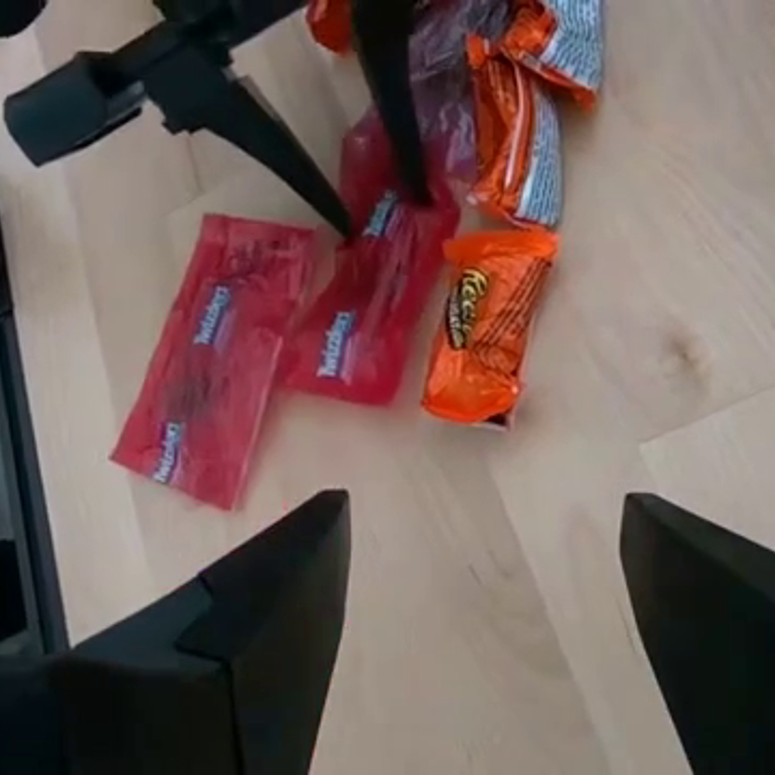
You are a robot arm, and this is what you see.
**Along whichever side is longest, how long is the red candy packet near x=192, y=427? Roughly is fine.**
~112 mm

**Which is nearer in depth, the red candy packet near x=192, y=427 or the orange packet near x=498, y=259?**
The orange packet

